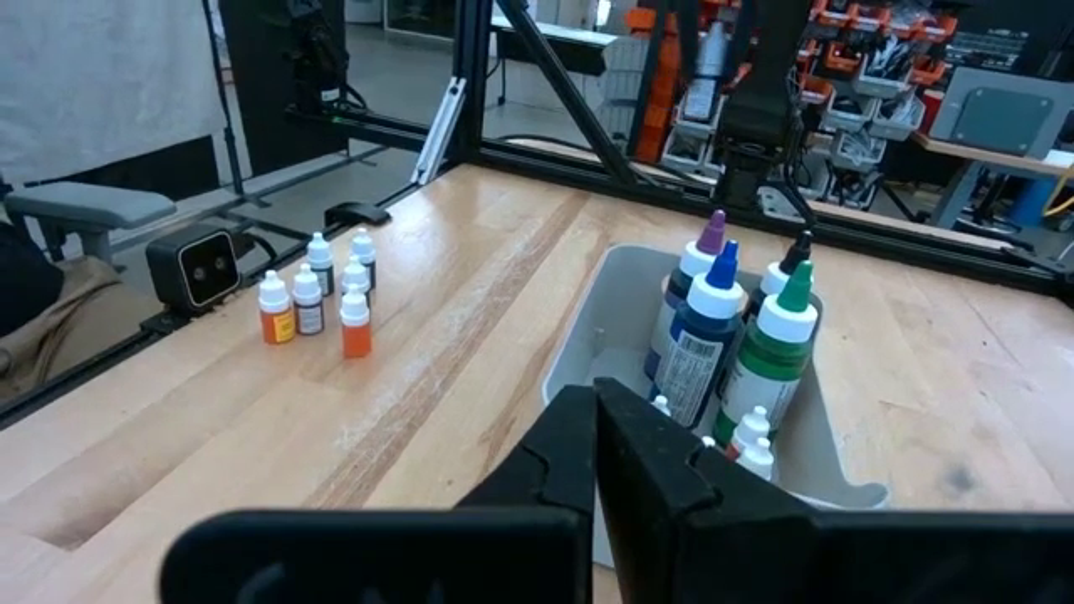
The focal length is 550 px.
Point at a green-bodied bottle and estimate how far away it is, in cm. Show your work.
Location: (777, 346)
Edges: (742, 344), (803, 371)
Size in the image = √((803 − 742)² + (371 − 344)²) = 67 px
True size ≈ 3.5 cm
Depth = focal length × true size / size in the image = 550 × 3.5 / 67 = 28.7 cm
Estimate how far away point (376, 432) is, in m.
0.30
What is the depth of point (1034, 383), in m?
0.44
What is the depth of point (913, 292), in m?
0.56
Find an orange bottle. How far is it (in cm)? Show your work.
Location: (356, 304)
Edges: (353, 284), (358, 356)
Size in the image = √((358 − 353)² + (356 − 284)²) = 72 px
True size ≈ 4.7 cm
Depth = focal length × true size / size in the image = 550 × 4.7 / 72 = 35.9 cm
